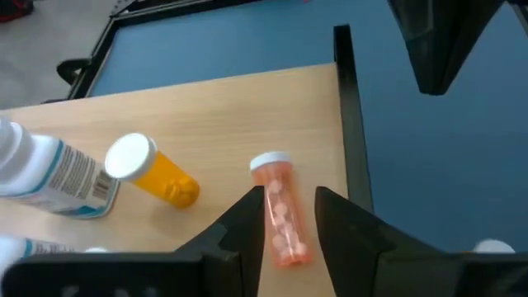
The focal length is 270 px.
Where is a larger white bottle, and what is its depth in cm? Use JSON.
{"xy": [54, 180], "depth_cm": 14.9}
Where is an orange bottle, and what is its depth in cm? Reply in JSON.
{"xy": [270, 165], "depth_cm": 15.7}
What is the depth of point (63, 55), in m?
2.300
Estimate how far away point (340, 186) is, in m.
0.157
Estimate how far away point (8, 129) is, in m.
0.137
